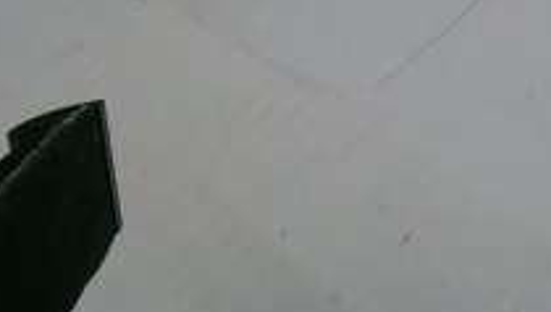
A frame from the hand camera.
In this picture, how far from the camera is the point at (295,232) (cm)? Estimated at 21.1 centimeters.
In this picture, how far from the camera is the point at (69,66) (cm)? Estimated at 30.1 centimeters.
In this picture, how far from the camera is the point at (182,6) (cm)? Estimated at 31.9 centimeters.
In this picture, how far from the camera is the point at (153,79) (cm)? Estimated at 28.1 centimeters.
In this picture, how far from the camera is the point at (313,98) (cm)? Estimated at 25.3 centimeters.
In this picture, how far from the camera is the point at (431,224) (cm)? Estimated at 20.2 centimeters.
